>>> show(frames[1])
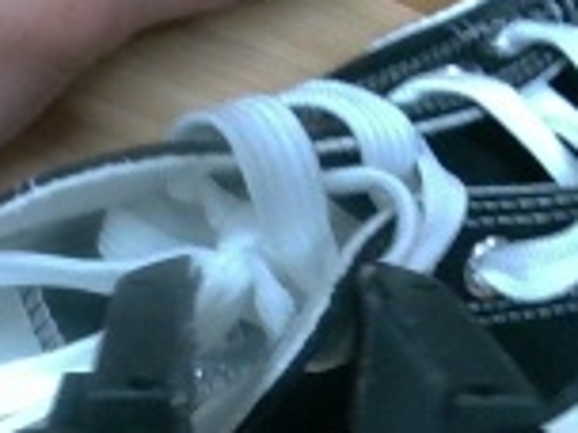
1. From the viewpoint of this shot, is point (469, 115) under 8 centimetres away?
No.
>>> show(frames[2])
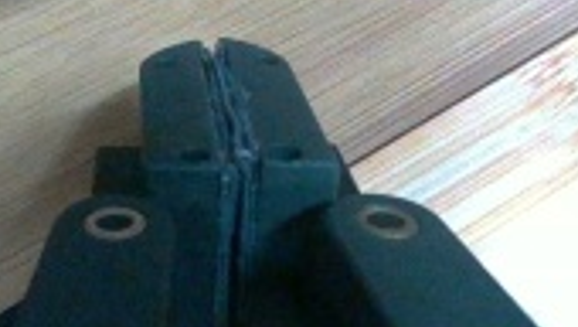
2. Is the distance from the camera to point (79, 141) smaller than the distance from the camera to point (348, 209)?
No.
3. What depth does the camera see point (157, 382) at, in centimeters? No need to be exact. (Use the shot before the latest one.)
About 7 centimetres.
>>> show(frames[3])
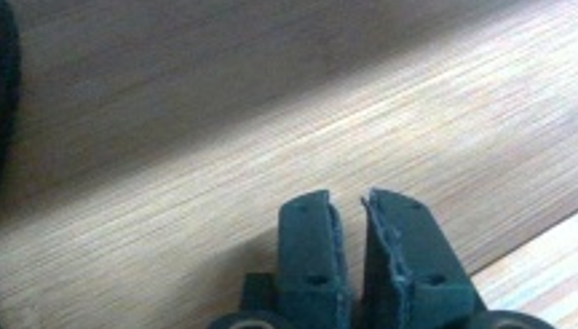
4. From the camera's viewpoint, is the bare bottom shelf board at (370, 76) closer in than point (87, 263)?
No.
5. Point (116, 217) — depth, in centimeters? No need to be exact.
About 13 centimetres.
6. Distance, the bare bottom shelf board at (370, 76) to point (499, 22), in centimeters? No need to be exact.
About 4 centimetres.
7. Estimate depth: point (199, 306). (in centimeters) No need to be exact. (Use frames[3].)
About 11 centimetres.
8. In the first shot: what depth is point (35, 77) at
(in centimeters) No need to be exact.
About 15 centimetres.
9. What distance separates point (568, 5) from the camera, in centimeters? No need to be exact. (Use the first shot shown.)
About 17 centimetres.
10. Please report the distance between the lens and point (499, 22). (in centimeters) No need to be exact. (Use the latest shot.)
About 17 centimetres.
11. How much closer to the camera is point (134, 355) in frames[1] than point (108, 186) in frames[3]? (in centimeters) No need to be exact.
5 centimetres.
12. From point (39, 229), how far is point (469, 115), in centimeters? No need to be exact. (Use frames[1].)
About 7 centimetres.
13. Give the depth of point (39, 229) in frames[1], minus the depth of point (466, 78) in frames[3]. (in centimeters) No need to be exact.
-5 centimetres.
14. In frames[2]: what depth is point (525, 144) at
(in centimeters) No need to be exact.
About 12 centimetres.
